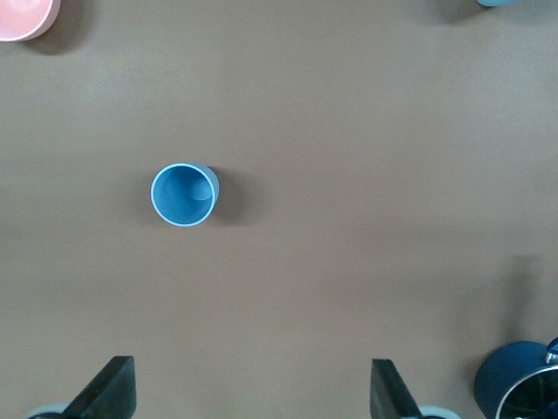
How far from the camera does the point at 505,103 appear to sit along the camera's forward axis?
578mm

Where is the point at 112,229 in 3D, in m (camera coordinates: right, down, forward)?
(-0.256, 0.031, 0.619)

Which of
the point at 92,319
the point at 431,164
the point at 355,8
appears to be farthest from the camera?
the point at 92,319

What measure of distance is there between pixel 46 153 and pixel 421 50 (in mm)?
561

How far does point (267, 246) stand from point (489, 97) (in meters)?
0.390

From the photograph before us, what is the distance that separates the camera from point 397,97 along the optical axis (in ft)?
1.896

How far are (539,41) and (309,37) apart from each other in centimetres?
32.2

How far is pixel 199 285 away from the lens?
63.6 cm

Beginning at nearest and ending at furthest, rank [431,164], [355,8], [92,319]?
[355,8] < [431,164] < [92,319]

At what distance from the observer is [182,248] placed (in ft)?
2.049

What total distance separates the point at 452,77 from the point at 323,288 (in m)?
0.363

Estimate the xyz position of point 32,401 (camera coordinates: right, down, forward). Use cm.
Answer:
(-42.3, 33.1, 68.0)

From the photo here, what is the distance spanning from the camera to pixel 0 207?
613 millimetres

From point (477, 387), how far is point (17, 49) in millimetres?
874

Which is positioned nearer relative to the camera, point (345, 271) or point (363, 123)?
point (363, 123)

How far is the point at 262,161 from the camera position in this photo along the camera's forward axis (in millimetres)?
597

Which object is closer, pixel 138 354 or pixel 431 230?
pixel 431 230

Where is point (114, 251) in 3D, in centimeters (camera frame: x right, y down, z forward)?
(-25.6, 6.6, 62.6)

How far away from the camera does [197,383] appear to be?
0.671m

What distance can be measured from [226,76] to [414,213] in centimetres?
34.1

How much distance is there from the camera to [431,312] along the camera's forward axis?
643 mm

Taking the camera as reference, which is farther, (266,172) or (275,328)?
(275,328)

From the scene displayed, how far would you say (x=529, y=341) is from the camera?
0.649 metres
